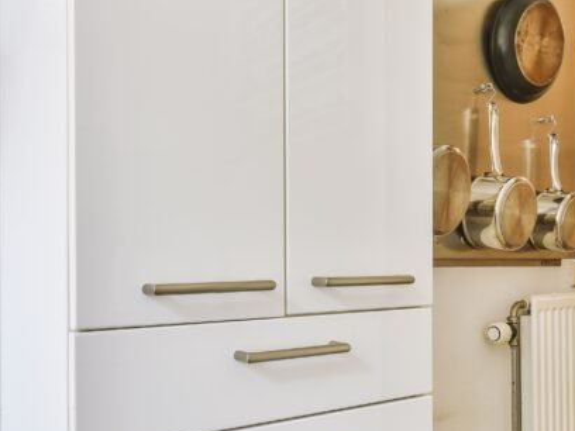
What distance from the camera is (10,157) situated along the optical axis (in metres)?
1.20

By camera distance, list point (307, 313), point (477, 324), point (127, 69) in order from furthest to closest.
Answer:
point (477, 324)
point (307, 313)
point (127, 69)

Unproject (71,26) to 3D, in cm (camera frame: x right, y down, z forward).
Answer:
(-29, -25, 96)

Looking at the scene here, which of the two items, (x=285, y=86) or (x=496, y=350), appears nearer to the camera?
(x=285, y=86)

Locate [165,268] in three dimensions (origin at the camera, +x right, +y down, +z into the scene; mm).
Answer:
(-180, 79, 1011)

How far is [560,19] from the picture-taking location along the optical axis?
2.16 meters

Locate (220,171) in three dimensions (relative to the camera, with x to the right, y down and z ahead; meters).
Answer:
(-0.11, -0.07, 1.08)

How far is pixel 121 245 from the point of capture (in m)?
0.97

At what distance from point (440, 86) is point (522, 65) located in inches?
11.7

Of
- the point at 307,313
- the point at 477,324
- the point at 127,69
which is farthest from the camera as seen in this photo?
the point at 477,324

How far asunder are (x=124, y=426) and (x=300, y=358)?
0.33m

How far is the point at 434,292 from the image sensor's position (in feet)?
5.98

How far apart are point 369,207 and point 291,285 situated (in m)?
0.23

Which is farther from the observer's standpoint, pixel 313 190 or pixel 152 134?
pixel 313 190

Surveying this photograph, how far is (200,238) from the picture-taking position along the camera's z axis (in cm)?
105

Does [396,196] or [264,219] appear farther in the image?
[396,196]

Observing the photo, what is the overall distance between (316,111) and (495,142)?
35.9 inches

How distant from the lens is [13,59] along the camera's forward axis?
1.19 metres

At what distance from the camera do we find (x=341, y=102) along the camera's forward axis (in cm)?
125

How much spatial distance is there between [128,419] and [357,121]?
651 mm

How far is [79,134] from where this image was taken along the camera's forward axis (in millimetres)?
949

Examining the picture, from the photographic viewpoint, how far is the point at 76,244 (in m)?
0.93

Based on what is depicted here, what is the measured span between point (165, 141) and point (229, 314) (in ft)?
0.92
